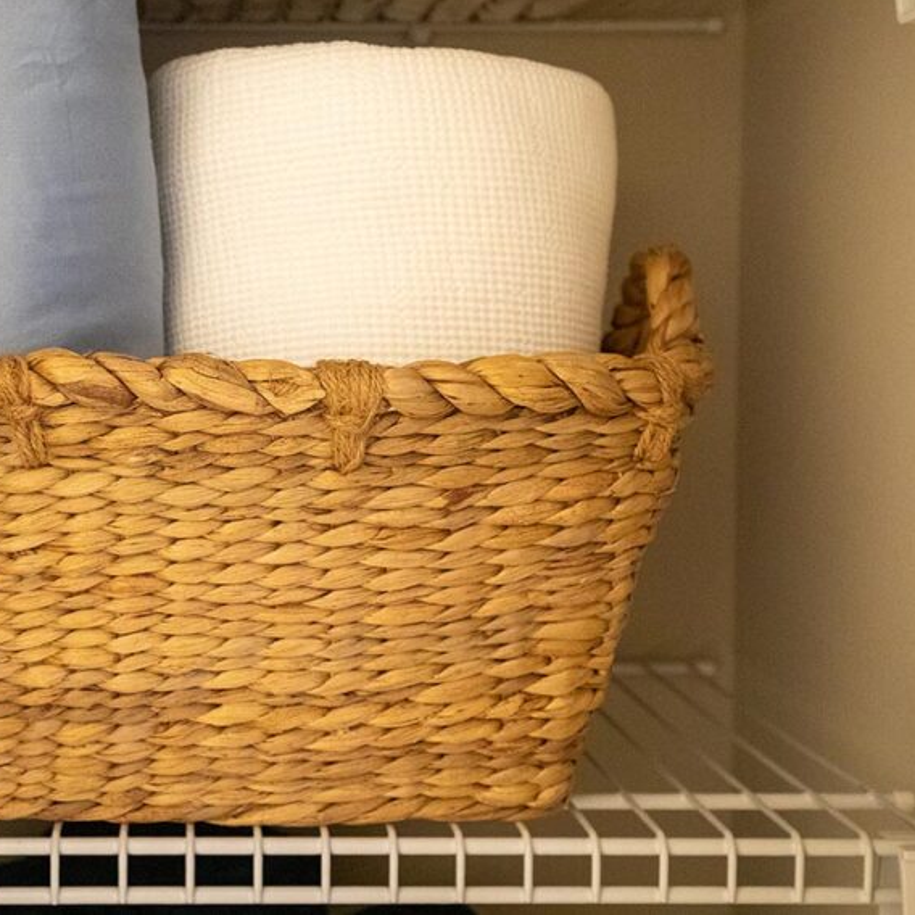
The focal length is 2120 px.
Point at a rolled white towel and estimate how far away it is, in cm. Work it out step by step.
Position in the image: (384, 205)
Edge pixels: (161, 195), (611, 211)
Apparent size = √((611 − 161)² + (211 − 195)²) = 450 px
True size ≈ 18.6 cm
Distance = focal length × true size / apparent size = 2120 × 18.6 / 450 = 87.6 cm
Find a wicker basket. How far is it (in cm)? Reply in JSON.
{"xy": [173, 561], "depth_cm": 83.8}
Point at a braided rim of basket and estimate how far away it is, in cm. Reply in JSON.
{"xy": [173, 385], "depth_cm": 80.9}
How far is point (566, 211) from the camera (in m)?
0.892
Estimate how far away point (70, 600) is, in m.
0.842
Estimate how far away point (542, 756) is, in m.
0.874
